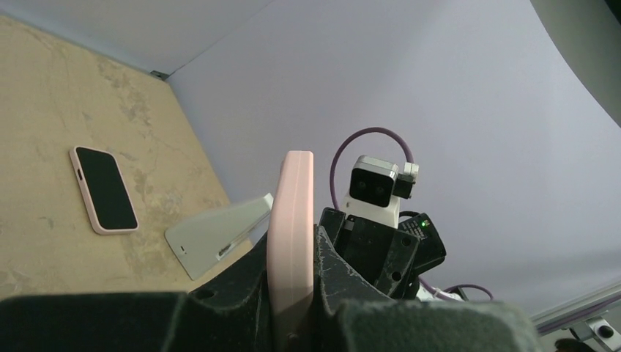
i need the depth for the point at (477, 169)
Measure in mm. 767 mm from the camera.
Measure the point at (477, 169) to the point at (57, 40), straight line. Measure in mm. Looks like 930 mm.
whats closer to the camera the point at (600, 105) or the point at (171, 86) The point at (600, 105) is closer.
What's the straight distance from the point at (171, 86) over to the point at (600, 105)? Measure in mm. Just about 1112 mm.
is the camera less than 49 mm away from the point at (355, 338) Yes.
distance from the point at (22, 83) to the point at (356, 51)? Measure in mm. Around 678 mm.
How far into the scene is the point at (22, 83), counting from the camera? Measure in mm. It's about 471 mm away.
